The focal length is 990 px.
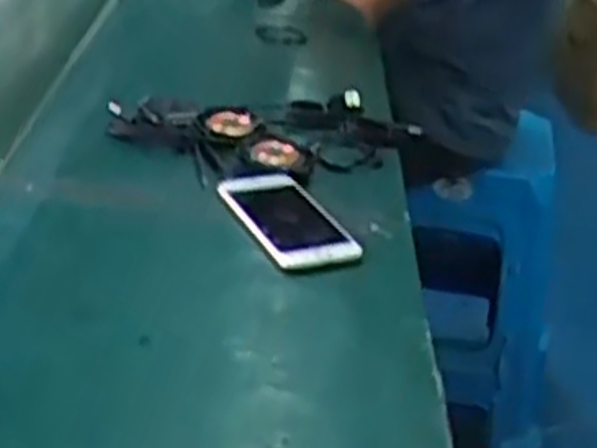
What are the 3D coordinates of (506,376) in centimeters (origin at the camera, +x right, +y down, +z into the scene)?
(33.1, 24.4, 158.5)

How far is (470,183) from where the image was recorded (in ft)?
5.067

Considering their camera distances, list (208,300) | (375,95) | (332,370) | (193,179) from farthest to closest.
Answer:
(375,95) > (193,179) > (208,300) > (332,370)

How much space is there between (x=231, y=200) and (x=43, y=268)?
176mm

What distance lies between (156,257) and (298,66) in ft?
1.693

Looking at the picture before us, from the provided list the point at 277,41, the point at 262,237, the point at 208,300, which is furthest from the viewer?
the point at 277,41

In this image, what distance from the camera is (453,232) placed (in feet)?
5.286

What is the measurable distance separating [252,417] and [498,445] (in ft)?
4.018

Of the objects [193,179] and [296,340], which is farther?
[193,179]

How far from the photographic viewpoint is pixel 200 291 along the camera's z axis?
67.0 centimetres

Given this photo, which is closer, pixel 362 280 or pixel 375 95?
pixel 362 280

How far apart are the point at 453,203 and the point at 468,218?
44 mm

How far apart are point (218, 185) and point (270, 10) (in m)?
0.562

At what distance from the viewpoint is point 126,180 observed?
0.814m

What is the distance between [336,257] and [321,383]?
141mm

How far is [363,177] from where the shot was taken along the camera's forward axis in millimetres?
872

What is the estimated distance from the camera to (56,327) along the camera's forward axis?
61.1cm

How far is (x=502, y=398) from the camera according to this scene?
5.318ft

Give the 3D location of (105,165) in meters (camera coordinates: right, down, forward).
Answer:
(-0.163, -0.049, 0.836)

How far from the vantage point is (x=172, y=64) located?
3.863 feet

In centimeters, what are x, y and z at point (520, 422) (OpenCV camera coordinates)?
(37.9, 33.8, 169.1)

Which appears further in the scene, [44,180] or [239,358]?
[44,180]

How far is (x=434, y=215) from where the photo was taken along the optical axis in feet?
5.112
